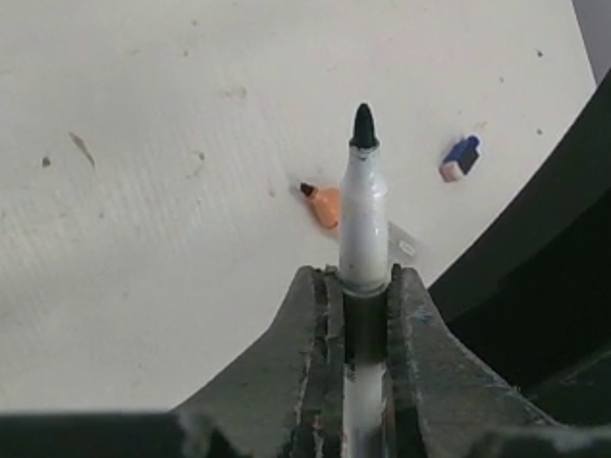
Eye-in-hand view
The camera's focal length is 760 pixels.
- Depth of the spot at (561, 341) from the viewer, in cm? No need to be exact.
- 17 centimeters.
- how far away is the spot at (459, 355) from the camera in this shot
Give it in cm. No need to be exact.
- 10 centimeters.
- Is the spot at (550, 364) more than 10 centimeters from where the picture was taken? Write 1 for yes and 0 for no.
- 1
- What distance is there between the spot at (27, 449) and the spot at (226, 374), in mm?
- 60 millimeters.
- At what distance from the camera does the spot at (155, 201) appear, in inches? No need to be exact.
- 13 inches.
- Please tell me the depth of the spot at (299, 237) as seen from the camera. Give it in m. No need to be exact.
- 0.38 meters.
